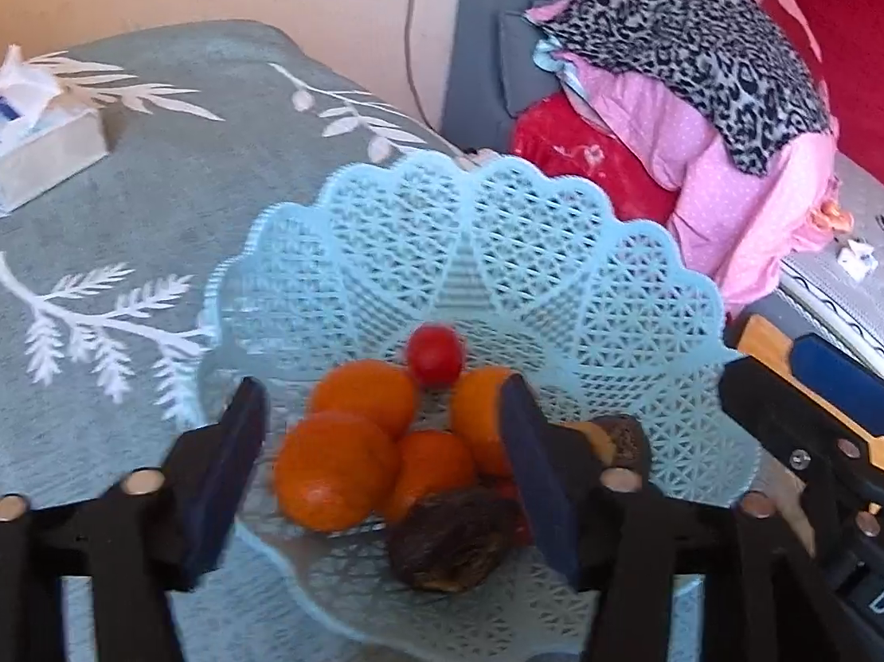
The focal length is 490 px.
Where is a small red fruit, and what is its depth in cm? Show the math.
Pixel: (433, 353)
Edge pixels: (434, 324), (434, 387)
Apparent size = 387 - 324 = 63 px
True size: about 2.6 cm
Distance = focal length * true size / apparent size = 490 * 2.6 / 63 = 20.2 cm
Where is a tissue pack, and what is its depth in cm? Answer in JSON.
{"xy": [26, 134], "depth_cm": 25.0}
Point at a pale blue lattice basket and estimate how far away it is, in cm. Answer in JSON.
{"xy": [561, 292], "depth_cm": 23.4}
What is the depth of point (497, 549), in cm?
12.2
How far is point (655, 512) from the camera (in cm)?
6.4
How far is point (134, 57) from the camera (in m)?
0.421
